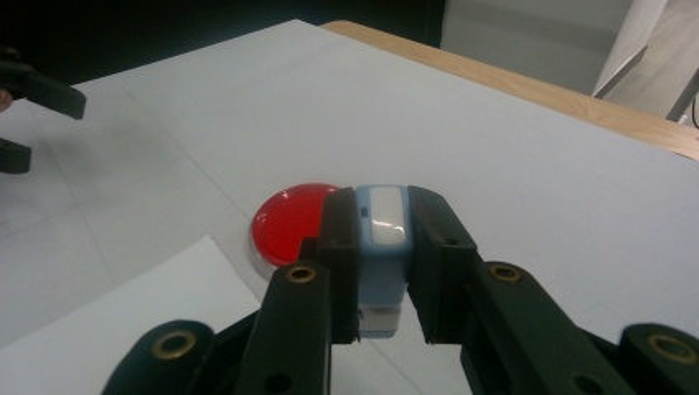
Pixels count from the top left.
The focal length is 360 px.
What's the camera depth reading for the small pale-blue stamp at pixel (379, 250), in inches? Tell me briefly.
Roughly 3.4 inches.
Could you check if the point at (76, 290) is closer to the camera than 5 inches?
No
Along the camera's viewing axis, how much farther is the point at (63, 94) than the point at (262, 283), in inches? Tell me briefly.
Something like 2.9 inches.
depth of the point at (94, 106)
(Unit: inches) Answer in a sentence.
I'd estimate 15.8 inches.
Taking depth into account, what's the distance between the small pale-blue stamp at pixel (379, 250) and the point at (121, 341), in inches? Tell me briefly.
7.3 inches
